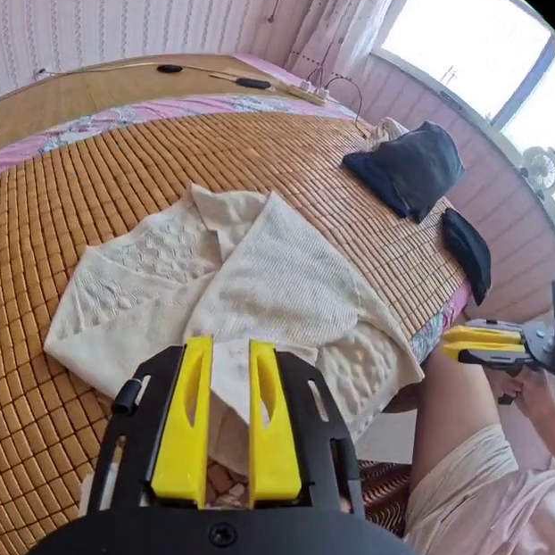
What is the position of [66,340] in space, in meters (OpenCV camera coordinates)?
(-0.276, 0.069, 0.246)

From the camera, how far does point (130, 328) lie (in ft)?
0.95

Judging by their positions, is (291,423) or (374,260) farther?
(374,260)

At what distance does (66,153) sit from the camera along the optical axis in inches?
18.11

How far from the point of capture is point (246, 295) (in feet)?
1.23

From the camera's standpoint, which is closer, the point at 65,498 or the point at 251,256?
the point at 65,498

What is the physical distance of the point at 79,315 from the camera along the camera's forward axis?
0.891 ft

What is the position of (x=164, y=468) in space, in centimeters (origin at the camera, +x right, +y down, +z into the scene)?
(-3.0, 5.1, 4.9)

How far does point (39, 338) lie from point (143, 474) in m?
0.36

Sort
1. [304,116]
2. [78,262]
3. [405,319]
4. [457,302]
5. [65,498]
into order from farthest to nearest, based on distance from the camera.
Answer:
[304,116]
[457,302]
[405,319]
[78,262]
[65,498]

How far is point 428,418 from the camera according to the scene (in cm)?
43.2

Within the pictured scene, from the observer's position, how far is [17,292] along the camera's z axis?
0.26m

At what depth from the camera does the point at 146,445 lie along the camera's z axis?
0.178ft

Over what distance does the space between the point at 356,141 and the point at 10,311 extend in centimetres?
120.2

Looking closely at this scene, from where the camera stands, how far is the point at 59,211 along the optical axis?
1.187 feet

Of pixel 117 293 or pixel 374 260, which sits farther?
pixel 374 260

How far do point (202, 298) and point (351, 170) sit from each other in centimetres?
66.1

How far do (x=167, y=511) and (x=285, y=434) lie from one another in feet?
0.14

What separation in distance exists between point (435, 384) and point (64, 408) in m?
0.69

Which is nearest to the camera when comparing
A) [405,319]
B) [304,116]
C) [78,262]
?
[78,262]

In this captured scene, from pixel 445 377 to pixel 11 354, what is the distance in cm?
80.3

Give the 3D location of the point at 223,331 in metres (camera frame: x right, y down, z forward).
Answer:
(-0.072, 0.072, 0.327)

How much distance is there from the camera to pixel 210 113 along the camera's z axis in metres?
0.73
